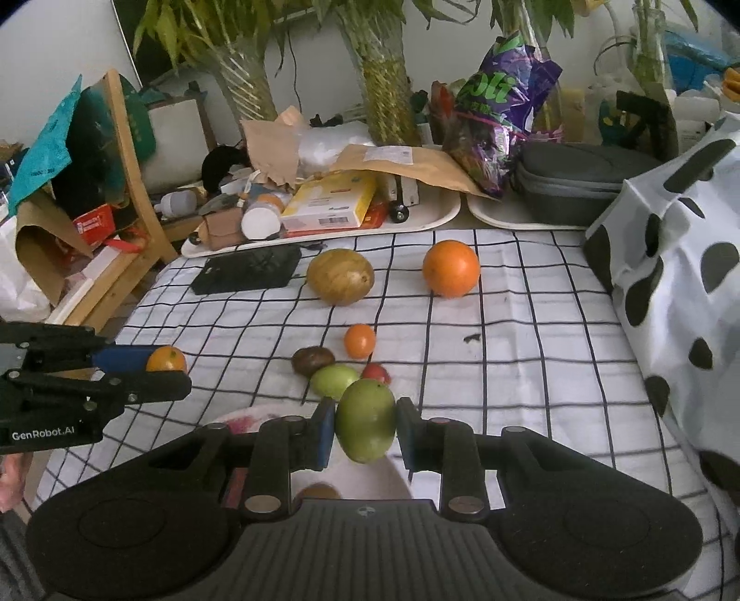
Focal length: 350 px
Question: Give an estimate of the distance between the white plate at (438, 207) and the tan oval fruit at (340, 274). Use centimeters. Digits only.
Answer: 19

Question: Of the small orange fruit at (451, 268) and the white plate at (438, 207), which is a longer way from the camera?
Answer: white plate

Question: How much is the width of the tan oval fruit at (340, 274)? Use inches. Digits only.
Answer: 2

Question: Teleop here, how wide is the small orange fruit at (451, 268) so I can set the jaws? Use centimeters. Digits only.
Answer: 5

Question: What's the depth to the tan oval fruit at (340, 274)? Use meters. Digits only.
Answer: 0.31

